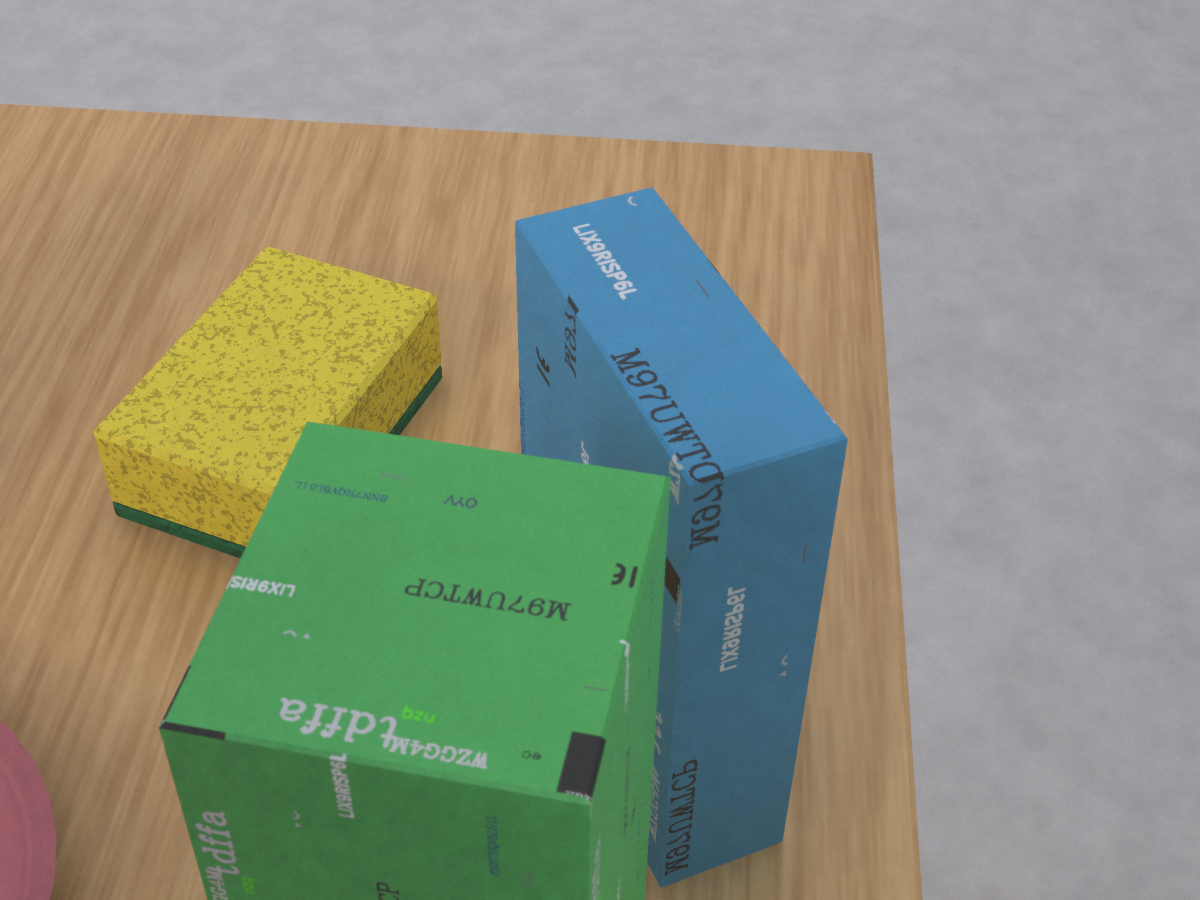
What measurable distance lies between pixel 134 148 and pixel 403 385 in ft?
0.701

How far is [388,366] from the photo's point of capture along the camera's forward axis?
55.1cm

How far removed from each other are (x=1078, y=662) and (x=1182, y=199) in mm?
765

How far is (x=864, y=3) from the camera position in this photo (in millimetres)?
2343

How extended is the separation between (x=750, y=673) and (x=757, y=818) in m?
0.067

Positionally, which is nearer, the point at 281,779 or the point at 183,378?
the point at 281,779

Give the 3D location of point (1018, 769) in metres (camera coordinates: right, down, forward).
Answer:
(0.355, 0.271, 1.414)

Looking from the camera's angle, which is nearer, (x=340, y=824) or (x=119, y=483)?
(x=340, y=824)

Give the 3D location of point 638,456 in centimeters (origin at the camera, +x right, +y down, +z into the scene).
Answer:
(0.9, 0.1, 36.9)

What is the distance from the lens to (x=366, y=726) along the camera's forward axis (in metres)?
0.262

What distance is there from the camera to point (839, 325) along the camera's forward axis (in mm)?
624

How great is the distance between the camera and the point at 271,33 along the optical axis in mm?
2263

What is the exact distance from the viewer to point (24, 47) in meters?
2.228

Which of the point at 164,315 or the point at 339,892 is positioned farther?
the point at 164,315

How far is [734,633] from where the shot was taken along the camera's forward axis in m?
0.385

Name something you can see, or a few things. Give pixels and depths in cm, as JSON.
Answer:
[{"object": "box", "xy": [740, 500], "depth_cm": 35.3}]

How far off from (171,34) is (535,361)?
1.992m

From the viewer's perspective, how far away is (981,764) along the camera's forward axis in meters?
1.418
